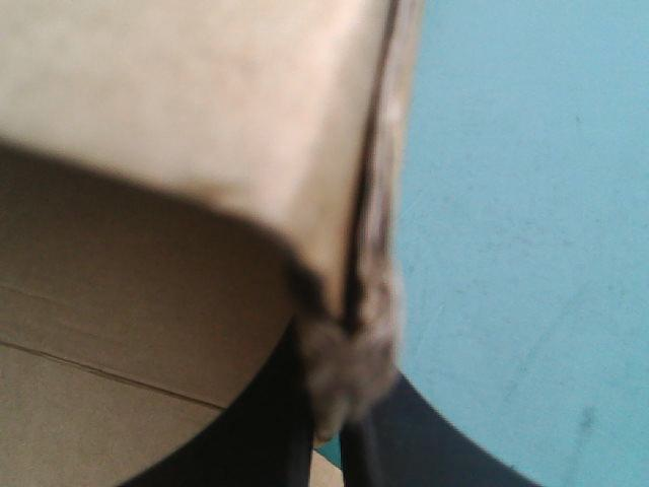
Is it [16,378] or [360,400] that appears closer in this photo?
[360,400]

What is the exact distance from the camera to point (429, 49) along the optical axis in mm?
267

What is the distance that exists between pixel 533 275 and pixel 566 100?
0.095m

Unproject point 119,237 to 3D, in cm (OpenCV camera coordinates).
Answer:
(-9.2, 0.8, 22.7)

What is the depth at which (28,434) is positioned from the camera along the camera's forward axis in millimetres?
196

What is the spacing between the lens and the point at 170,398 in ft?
0.662

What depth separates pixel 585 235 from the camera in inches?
9.11

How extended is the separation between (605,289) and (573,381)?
0.044 metres

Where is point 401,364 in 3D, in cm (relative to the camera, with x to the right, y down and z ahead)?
(3.3, 6.1, 21.1)

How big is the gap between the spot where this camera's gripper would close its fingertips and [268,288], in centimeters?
10.3

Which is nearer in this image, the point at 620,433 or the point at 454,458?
the point at 454,458

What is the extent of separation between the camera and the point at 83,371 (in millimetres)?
205

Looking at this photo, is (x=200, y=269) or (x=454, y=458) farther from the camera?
(x=200, y=269)

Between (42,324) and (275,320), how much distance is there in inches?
3.80

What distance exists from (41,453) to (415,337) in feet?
0.507

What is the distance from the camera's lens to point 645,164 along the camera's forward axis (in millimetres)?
244

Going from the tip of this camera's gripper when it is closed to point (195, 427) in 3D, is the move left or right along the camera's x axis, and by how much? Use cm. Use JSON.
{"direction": "left", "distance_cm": 5.2}

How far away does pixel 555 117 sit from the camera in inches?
9.94

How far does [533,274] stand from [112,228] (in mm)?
191

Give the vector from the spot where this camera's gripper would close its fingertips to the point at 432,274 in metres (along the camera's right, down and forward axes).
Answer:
(0.048, -0.008, 0.102)

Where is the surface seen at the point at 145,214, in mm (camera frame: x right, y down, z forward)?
(-81, -2, 230)

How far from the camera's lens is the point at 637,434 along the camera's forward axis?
202 mm

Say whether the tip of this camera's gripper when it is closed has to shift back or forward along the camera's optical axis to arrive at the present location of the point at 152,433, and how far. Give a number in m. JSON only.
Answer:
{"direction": "forward", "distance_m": 0.074}

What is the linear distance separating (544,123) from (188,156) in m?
0.174

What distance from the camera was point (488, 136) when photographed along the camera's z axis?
0.249 metres
